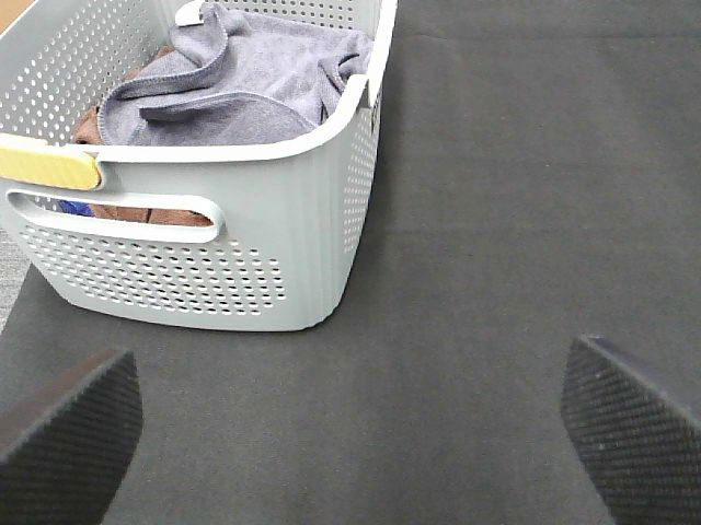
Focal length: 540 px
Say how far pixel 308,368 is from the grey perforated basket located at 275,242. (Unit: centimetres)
12.1 cm
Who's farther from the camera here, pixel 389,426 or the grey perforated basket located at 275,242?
pixel 389,426
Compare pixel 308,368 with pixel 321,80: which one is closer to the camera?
pixel 308,368
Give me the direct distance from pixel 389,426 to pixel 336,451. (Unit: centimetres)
3.9 cm
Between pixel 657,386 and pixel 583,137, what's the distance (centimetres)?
50.7 cm
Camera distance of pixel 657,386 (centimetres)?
9.4 cm
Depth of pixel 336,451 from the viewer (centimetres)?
35.7 cm
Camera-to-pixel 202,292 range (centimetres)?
36.6 cm
